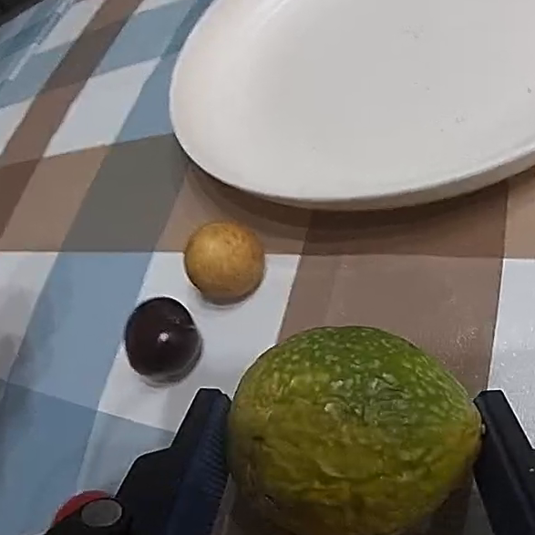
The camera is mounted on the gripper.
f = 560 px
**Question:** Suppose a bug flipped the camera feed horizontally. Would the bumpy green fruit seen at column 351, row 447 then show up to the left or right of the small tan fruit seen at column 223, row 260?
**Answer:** left

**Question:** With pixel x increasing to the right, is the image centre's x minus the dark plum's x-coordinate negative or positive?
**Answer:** positive

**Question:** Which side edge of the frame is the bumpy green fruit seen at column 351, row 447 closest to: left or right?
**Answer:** right

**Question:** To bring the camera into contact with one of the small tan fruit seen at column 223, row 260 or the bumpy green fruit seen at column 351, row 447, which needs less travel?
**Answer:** the bumpy green fruit

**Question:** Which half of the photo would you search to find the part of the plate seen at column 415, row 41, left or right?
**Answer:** right

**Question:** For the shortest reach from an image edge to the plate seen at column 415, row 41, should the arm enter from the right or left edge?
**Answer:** right

